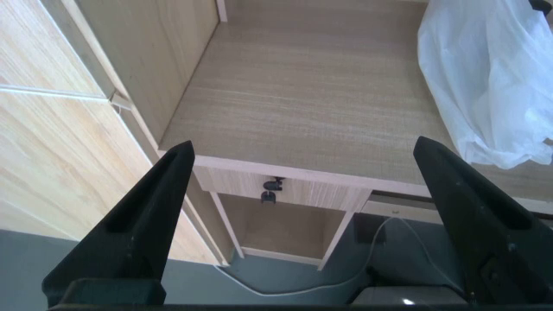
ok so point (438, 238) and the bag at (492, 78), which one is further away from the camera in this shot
point (438, 238)
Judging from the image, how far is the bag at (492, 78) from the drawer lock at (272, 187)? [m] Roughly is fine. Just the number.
0.31
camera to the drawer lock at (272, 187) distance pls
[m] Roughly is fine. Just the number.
0.41
